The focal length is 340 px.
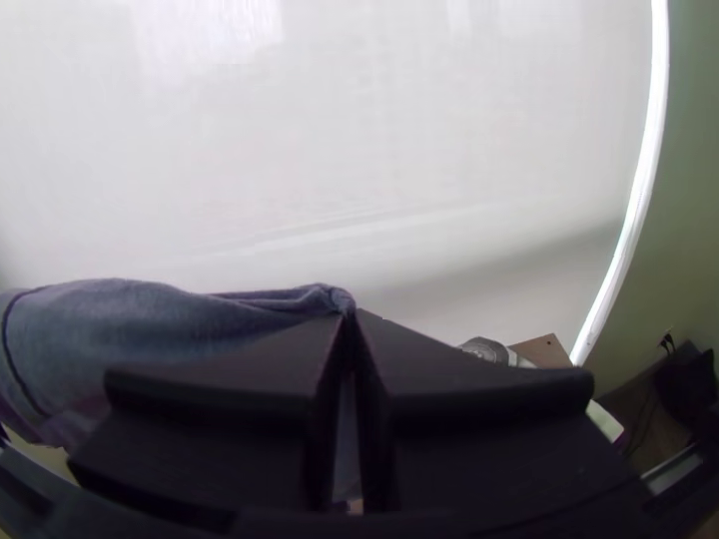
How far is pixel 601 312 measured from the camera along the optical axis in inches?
28.27

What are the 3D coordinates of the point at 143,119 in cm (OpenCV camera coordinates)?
(-27.0, -17.9, 33.5)

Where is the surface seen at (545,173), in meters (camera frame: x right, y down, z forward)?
(0.294, -0.143, 0.467)

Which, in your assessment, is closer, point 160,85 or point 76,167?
point 160,85

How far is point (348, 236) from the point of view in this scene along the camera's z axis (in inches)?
18.90

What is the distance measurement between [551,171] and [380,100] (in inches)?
11.78

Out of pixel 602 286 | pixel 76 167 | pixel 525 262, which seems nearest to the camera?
pixel 76 167

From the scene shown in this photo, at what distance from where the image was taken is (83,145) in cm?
33.2

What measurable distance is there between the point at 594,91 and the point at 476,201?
0.275 metres

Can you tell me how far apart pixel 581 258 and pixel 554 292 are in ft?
0.304

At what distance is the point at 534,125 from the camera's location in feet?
1.364

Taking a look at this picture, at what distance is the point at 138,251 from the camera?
0.442 meters

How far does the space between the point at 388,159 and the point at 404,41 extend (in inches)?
6.00

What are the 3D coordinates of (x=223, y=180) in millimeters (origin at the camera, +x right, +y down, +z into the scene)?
(-174, -111, 403)

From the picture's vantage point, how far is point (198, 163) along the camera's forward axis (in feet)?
1.258

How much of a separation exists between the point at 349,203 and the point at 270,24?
0.822 feet

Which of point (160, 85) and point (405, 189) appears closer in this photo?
point (160, 85)

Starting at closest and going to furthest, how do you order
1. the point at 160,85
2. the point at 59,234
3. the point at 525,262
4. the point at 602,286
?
the point at 160,85 < the point at 59,234 < the point at 525,262 < the point at 602,286

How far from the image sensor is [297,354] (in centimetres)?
6.0

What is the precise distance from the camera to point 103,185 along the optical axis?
372 mm

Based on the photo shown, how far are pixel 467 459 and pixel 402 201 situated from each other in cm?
44.2

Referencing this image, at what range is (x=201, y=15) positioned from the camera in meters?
0.275
